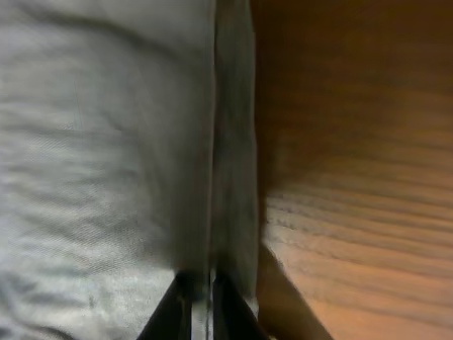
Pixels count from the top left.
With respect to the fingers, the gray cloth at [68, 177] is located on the left.
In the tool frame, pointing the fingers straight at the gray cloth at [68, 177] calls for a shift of 44 millimeters to the left and 26 millimeters up.
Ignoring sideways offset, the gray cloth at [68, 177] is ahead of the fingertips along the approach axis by 29 millimeters.
